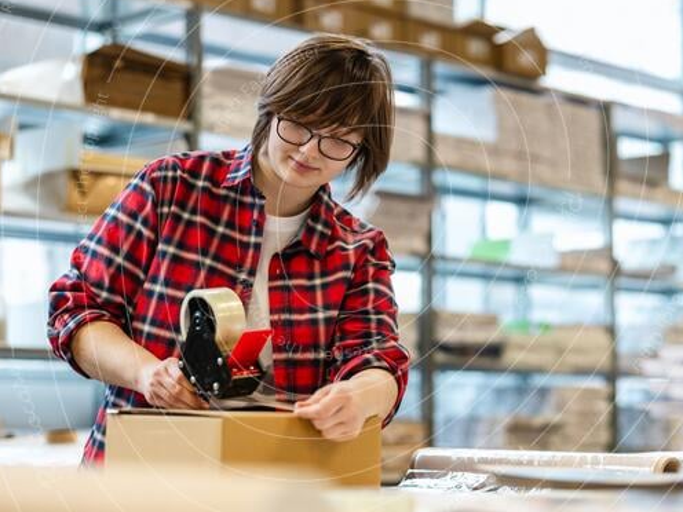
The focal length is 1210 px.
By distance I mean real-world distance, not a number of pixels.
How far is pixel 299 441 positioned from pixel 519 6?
3.60 m

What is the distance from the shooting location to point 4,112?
3211mm

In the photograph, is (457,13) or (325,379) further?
(457,13)

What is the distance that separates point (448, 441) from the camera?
397cm

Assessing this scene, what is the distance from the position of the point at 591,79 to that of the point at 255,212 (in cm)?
339

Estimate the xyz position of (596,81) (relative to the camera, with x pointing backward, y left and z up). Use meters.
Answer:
(-4.61, -0.98, 0.67)

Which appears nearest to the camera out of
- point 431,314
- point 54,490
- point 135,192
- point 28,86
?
point 54,490

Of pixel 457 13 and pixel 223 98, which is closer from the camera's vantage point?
pixel 223 98

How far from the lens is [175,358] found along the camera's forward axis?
47.4 inches

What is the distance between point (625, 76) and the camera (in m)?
4.62

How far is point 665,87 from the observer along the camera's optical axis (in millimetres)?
4920

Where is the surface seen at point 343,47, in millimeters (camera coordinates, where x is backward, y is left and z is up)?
(-1381, -2, 239)

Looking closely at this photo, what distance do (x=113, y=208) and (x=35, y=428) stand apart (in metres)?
2.09

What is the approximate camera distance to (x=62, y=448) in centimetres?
270

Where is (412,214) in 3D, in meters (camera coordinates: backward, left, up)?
(-3.81, -0.22, 0.13)

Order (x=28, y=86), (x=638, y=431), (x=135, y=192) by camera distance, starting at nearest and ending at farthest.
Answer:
(x=135, y=192), (x=28, y=86), (x=638, y=431)

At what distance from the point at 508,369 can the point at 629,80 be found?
1.26 m

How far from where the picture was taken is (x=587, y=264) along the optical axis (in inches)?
176

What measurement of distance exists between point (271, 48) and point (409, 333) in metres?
1.00

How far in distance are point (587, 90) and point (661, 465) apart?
3.24 meters

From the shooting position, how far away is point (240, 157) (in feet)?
4.88

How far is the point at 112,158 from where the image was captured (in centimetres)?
305

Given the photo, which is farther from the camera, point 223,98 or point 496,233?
point 496,233
